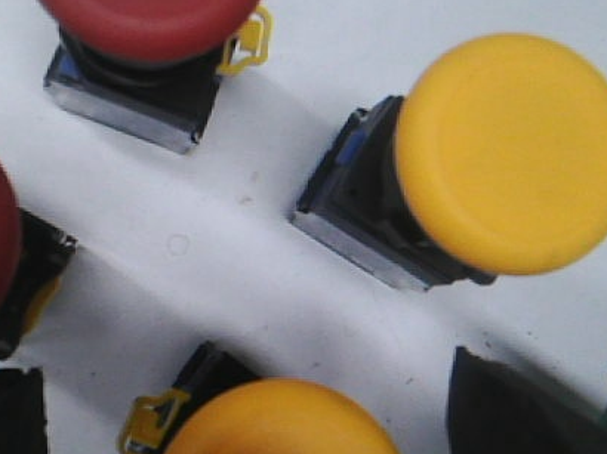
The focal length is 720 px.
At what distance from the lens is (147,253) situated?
0.576 feet

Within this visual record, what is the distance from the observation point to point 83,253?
0.564ft

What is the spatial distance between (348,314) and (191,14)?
0.323ft

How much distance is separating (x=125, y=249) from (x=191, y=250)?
0.02m

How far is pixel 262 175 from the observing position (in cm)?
18.5

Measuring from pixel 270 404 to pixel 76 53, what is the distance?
8.0 cm

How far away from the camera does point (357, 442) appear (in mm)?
106

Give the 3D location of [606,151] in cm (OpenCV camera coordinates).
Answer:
(4.7, -1.2, 11.9)

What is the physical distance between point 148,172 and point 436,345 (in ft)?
0.28

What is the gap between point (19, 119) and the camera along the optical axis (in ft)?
0.56

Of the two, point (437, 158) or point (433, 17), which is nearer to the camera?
point (437, 158)

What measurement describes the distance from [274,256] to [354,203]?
0.04 m

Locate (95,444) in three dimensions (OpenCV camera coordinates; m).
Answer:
(-0.049, 0.051, 0.168)

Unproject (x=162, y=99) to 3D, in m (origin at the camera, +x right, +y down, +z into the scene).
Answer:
(-0.029, -0.026, 0.147)

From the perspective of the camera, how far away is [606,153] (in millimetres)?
119

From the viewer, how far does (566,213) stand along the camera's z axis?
0.384ft

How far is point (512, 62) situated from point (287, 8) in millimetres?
88

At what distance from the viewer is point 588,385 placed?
0.20 meters

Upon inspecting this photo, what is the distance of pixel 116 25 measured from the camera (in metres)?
0.11

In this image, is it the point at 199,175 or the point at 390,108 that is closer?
the point at 390,108

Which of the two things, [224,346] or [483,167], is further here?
[224,346]

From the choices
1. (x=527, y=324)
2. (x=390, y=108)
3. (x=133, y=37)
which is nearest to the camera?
(x=133, y=37)

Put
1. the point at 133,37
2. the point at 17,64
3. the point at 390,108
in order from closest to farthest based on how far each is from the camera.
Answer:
the point at 133,37
the point at 390,108
the point at 17,64
